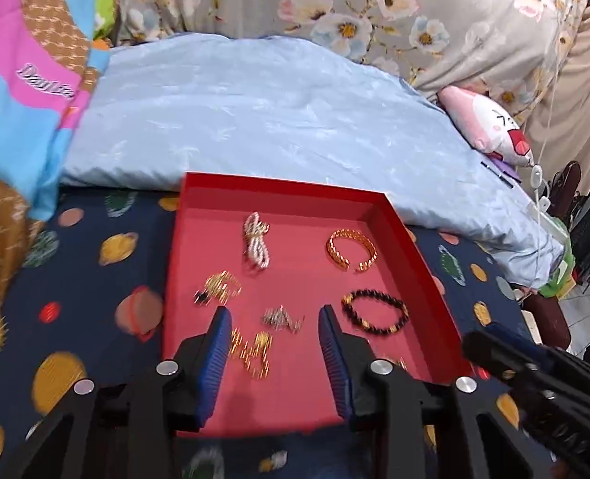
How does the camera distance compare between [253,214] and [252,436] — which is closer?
[252,436]

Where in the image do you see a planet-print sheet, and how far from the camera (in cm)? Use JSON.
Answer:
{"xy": [86, 318], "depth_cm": 18.9}

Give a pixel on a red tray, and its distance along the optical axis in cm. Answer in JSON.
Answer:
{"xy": [414, 270], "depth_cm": 28.8}

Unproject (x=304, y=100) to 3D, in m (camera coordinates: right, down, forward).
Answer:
(0.023, -0.292, 0.558)

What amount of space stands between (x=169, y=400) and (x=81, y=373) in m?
0.17

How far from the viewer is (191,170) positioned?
299 mm

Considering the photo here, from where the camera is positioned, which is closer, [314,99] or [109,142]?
[109,142]

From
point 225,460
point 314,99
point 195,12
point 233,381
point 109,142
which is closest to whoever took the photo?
point 225,460

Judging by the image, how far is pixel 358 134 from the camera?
50.7 centimetres

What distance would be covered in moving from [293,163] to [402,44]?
90.3cm

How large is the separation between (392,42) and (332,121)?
0.68m

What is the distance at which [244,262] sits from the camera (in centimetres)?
27.7

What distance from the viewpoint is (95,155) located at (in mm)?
269

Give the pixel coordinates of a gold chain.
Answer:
(250, 351)

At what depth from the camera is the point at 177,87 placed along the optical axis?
44.7 centimetres

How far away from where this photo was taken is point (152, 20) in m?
0.70

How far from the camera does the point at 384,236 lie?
34.1 centimetres

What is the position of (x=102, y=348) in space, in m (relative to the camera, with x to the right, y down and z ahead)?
(-0.149, 0.086, 0.177)

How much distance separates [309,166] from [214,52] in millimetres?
587

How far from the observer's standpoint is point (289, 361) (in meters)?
0.22
